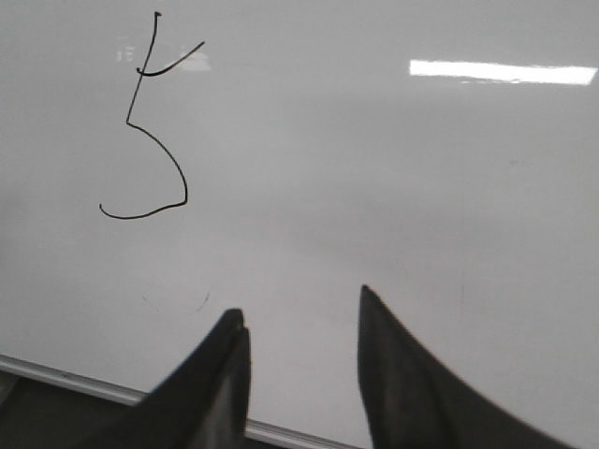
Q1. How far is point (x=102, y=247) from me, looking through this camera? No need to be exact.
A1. 0.41 m

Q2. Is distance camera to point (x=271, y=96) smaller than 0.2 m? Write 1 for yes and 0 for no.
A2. 0

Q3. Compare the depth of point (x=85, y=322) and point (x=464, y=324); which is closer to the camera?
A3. point (x=464, y=324)

